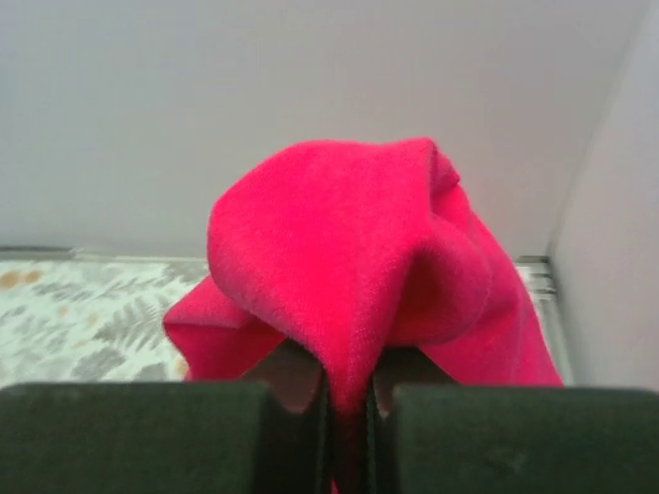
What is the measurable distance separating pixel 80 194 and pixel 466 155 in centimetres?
58.0

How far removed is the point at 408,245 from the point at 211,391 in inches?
2.24

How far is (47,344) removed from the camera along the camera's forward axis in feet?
2.49

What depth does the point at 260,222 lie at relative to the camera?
3.94 inches

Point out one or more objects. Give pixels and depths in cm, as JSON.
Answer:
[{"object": "cloth", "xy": [355, 252], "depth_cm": 9.1}]

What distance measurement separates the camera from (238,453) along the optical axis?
1.40 inches

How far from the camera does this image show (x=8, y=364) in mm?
745

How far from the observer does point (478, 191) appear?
676 millimetres

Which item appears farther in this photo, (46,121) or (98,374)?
(98,374)

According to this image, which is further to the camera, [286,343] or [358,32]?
[358,32]

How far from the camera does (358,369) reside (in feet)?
0.27

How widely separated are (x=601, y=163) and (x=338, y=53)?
1.123 feet

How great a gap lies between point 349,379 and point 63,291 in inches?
33.82

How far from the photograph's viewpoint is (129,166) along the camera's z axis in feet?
2.31

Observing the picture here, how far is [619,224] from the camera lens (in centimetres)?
53.4

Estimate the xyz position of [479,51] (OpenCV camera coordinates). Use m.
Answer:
(0.163, -0.212, 0.513)

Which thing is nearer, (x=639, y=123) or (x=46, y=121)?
(x=639, y=123)

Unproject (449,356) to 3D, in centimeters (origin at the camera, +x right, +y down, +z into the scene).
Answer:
(2.9, 2.6, 11.7)
